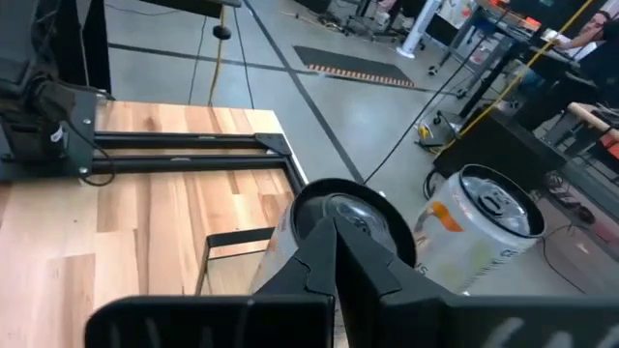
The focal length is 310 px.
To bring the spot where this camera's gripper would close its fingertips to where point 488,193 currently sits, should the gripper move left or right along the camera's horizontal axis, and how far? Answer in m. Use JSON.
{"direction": "right", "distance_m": 0.096}

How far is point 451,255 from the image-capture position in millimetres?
180

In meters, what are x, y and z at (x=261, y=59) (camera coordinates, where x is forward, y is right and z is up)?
(2.775, -0.399, 1.037)

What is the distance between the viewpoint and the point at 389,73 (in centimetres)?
359.2

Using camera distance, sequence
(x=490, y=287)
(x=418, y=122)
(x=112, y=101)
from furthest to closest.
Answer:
(x=418, y=122)
(x=490, y=287)
(x=112, y=101)

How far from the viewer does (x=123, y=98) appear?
1.814 meters

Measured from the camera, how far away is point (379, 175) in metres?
2.121

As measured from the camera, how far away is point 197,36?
8.837 feet

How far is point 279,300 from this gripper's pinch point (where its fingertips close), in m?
0.075

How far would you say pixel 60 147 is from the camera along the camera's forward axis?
41.7 cm

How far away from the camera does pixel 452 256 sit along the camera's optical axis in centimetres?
18.0

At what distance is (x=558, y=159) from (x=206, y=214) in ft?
7.315

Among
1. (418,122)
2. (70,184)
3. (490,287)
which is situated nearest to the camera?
(70,184)

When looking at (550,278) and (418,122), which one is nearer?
(550,278)

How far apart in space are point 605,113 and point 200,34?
3027 mm

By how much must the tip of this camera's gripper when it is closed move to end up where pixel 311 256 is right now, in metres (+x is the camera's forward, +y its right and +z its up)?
(-0.035, -0.009, -0.001)

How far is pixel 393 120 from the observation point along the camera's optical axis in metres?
2.782

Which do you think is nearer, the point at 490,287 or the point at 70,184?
the point at 70,184

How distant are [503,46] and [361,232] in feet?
11.199

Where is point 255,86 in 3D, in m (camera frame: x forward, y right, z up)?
(2.407, -0.390, 0.690)

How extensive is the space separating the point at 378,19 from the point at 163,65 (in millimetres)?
3388

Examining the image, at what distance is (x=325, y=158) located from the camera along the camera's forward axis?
2.058 m

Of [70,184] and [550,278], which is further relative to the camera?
[550,278]

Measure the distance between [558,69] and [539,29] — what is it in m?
0.302

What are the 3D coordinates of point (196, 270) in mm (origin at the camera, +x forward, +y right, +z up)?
(401, -141, -121)

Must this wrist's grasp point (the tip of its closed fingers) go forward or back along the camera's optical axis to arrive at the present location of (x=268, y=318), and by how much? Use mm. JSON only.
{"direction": "back", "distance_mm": 74}

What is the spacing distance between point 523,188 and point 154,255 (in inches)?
87.34
